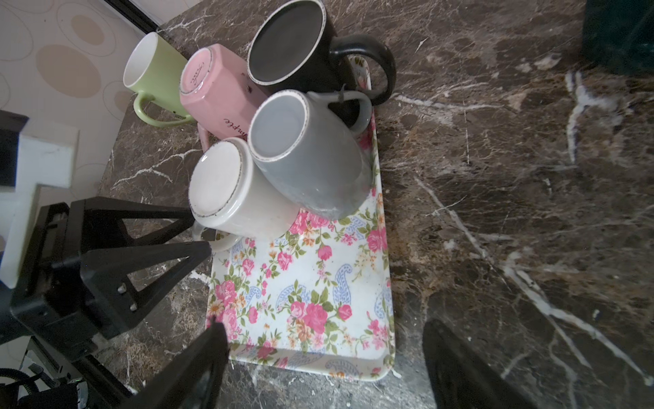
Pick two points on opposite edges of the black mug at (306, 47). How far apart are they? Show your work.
Real size ≈ 12.6 cm
Edges: (252, 41), (394, 58)
Apparent size = √((394 − 252)² + (58 − 41)²) = 143 px
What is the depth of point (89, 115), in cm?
57.0
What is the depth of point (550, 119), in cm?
17.6
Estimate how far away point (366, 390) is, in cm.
18.8
